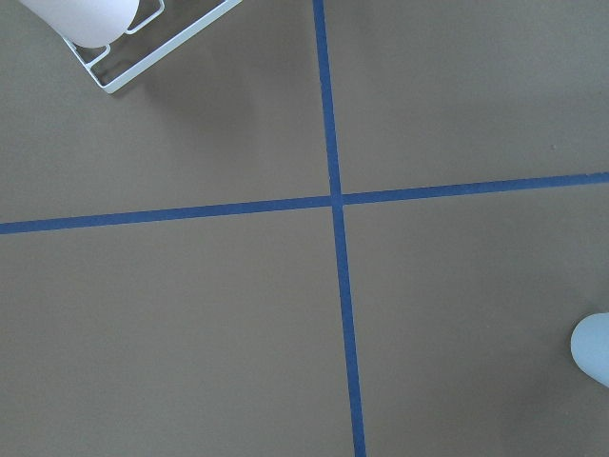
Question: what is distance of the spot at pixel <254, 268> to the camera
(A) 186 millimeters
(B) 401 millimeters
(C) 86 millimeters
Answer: B

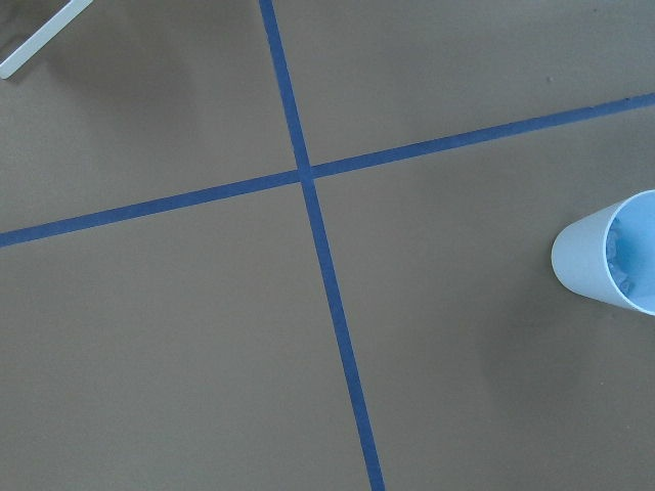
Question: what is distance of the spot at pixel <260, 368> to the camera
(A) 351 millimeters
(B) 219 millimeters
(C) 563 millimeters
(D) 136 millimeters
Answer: A

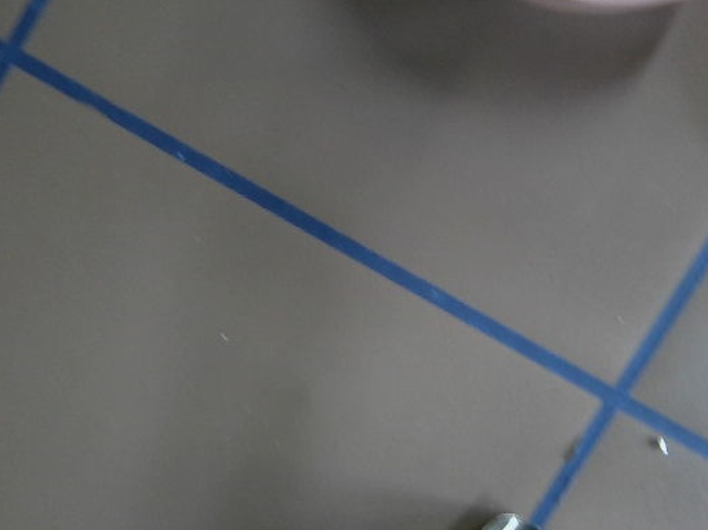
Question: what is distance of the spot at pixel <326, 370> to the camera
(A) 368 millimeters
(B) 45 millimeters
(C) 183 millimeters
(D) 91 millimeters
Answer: A

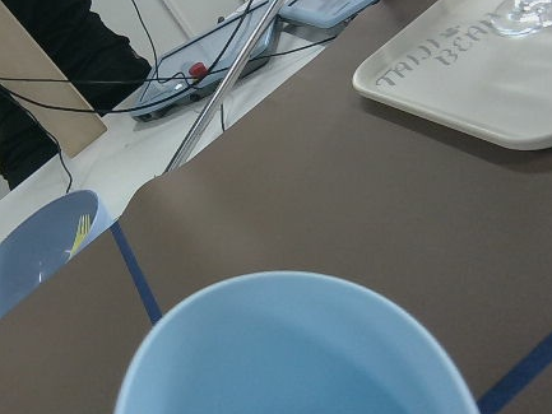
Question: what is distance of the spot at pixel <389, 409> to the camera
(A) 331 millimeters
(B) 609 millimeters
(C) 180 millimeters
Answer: C

